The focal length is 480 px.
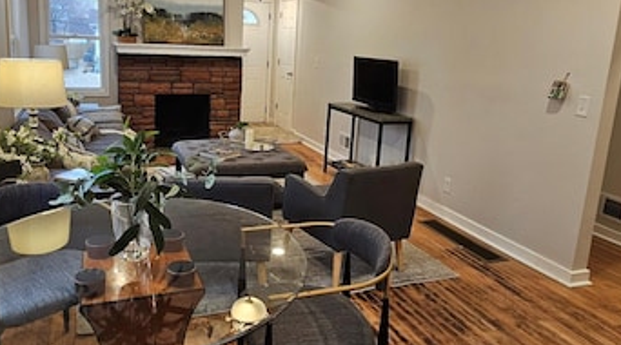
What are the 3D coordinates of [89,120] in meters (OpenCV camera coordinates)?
(-2.23, -0.53, 4.62)

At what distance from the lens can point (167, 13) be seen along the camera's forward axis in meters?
5.80

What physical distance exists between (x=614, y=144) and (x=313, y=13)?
12.8ft

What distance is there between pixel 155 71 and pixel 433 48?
3.43 metres

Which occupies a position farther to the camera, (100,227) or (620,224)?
(620,224)

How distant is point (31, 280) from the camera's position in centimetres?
171

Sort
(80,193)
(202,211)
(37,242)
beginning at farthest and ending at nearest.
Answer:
(202,211), (37,242), (80,193)

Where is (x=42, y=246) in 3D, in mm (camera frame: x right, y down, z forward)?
(-1137, 307, 1967)

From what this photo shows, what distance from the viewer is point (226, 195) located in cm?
291

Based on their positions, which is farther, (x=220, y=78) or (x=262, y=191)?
(x=220, y=78)

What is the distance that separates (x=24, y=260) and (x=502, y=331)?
243cm

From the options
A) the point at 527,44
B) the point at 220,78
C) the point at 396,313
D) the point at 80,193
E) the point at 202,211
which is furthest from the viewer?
the point at 220,78

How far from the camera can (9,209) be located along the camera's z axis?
2.21 meters

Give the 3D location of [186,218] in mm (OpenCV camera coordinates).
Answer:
(-619, 220, 2336)

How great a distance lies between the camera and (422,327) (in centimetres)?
280

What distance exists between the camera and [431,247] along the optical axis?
12.6 feet

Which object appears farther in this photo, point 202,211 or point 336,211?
point 336,211

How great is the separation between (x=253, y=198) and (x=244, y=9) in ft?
15.1

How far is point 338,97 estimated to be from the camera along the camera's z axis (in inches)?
236

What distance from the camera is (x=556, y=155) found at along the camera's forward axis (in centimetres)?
344

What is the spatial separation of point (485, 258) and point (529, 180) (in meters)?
0.65

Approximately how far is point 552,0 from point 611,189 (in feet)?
5.69

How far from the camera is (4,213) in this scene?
2193 millimetres
